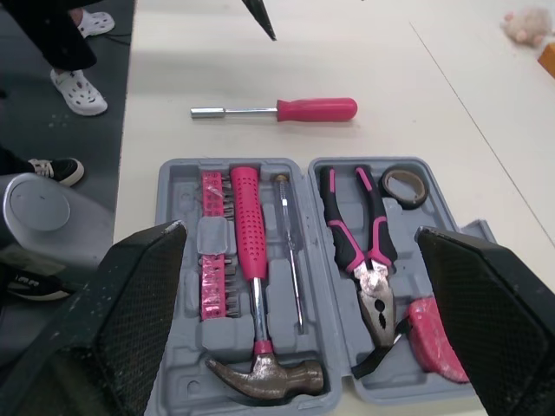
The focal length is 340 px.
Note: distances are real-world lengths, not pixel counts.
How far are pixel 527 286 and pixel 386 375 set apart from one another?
195 millimetres

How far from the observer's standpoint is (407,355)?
238 millimetres

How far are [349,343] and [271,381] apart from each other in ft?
0.188

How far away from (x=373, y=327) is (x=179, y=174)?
19.9cm

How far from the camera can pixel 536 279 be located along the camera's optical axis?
63 millimetres

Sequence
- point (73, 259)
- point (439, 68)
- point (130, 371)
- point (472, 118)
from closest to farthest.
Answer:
point (130, 371) → point (73, 259) → point (472, 118) → point (439, 68)

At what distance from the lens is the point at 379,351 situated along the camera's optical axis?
0.230 metres

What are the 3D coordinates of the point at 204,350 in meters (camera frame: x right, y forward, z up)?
(-0.048, 0.219, -0.090)

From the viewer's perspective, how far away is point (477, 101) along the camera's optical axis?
0.417 m

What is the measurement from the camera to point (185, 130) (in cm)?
34.1

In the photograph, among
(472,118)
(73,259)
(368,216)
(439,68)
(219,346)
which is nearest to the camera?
(219,346)

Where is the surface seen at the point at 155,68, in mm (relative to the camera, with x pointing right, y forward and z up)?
(-142, 391, 167)

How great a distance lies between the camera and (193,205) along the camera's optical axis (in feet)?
0.928

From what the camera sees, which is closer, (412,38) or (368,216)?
(368,216)

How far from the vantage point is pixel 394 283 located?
0.845 ft

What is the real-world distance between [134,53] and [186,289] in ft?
1.042

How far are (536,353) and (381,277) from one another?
0.658ft

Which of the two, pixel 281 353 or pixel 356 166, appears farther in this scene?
pixel 356 166

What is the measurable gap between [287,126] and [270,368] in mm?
237

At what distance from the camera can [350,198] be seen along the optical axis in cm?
30.0

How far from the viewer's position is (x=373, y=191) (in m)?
0.292

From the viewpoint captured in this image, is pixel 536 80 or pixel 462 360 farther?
pixel 536 80

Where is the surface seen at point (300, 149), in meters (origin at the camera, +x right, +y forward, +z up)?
(0.022, 0.341, 0.062)
